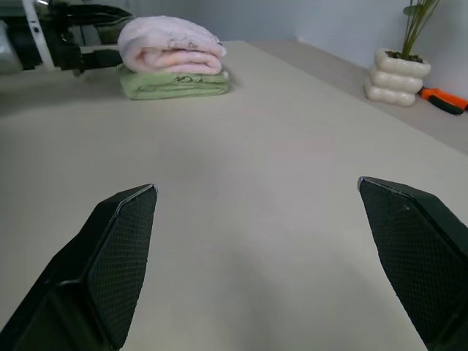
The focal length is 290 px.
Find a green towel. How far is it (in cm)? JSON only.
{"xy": [155, 85], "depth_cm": 43.9}
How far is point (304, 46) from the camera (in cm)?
82.6
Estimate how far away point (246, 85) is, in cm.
53.9
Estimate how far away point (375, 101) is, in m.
0.55
